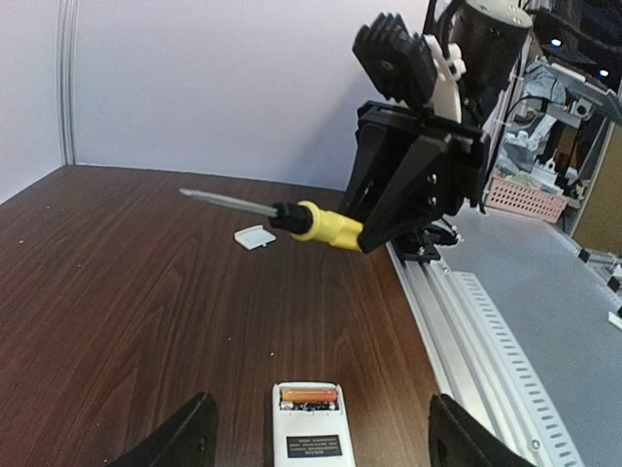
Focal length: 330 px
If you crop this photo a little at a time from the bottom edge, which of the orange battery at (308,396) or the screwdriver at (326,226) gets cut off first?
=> The orange battery.
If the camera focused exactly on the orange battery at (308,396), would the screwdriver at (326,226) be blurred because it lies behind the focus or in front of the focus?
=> In front of the focus.
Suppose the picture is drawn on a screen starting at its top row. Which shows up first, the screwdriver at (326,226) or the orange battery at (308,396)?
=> The screwdriver.
